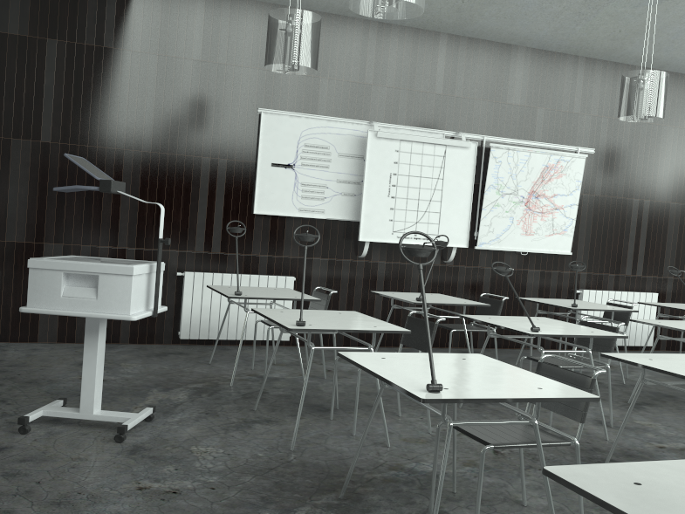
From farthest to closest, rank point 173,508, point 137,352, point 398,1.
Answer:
point 137,352, point 398,1, point 173,508

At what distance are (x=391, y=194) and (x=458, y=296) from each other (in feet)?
4.58

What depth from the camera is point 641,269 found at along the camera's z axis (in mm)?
8919

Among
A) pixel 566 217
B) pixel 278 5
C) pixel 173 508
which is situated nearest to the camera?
pixel 173 508

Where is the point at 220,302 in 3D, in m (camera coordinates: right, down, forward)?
(-1.15, 0.43, 7.28)

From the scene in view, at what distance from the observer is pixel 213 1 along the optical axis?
7.18 meters

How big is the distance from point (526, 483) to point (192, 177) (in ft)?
14.7

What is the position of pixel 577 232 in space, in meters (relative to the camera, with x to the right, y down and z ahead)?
(2.62, -0.27, 8.59)

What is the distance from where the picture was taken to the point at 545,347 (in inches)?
337

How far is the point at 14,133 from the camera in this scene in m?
6.64

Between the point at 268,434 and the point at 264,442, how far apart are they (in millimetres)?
160

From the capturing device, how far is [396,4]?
3708 mm

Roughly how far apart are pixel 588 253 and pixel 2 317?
19.9 ft

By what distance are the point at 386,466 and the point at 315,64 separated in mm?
2752

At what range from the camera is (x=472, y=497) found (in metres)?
3.54

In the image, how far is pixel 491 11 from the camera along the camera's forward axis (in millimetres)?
7597

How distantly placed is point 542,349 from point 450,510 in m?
1.58

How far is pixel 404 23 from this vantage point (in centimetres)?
776

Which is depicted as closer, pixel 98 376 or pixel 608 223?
pixel 98 376

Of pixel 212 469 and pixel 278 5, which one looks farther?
pixel 278 5

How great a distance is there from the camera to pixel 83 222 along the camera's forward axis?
686cm

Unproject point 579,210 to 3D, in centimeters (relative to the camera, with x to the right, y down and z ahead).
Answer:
(264, -51, 859)

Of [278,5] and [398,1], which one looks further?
[278,5]
